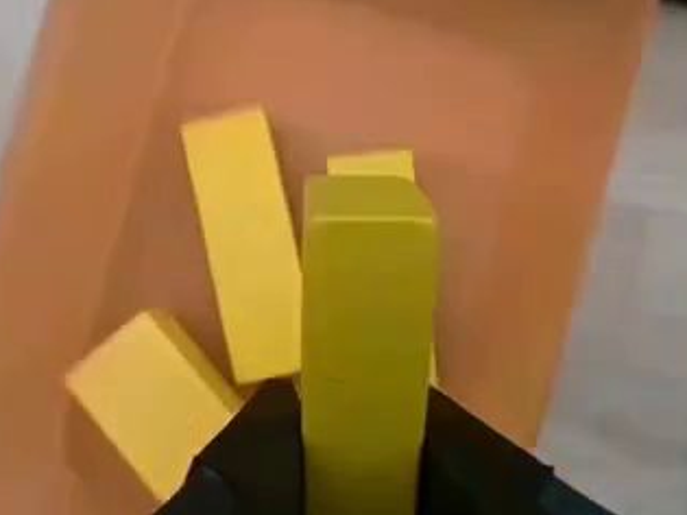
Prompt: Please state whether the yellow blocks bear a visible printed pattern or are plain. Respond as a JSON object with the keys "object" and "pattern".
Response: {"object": "yellow blocks", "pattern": "plain"}

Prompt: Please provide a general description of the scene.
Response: The image shows a dark gripper holding a yellowish-green rectangular block upright above an orange surface that appears to be the inside of a container. Several other yellow blocks lie on that surface beneath it. A pale grey surface is visible beyond the orange area on the right.

Prompt: Which is further off, the yellow block near (363, 304) or the spot at pixel (66, 164)?
Response: The spot at pixel (66, 164)

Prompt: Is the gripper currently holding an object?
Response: Yes, the gripper is holding an object between its dark fingers.

